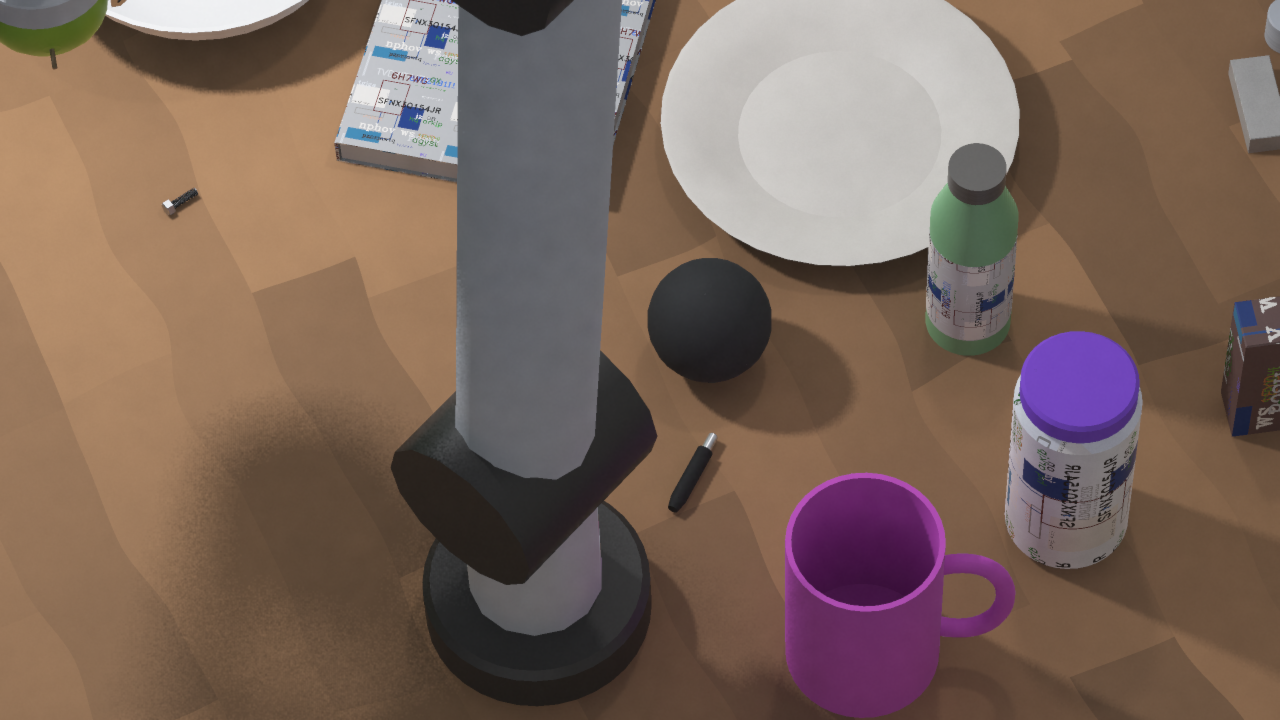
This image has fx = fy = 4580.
- Range to the plug at (692, 473) in metres? Answer in JSON.
- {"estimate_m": 2.42}
- What distance is the point at (538, 640) from the camera at in metres? Answer in JSON.
- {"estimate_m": 2.34}
- How far is the jar at (1073, 450) from the bottle at (972, 254) in metres? Answer in JSON.
- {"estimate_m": 0.14}
- How much distance separates the camera from the block at (1256, 102) in metres? Answer in JSON.
- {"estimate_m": 2.53}
- Please tell me the depth of the jar at (1073, 450) as seen from the camera. [metres] Answer in JSON.
- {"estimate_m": 2.29}
- What is the depth value of the point at (756, 665) in metres? Answer in JSON.
- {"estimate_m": 2.37}
- Find the distance between the bottle at (972, 254) and the camera. [metres] Answer in JSON.
- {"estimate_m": 2.38}
- Between the block at (1256, 102) and the plug at (692, 473), what's the distance in metres? Answer in JSON.
- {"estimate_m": 0.39}
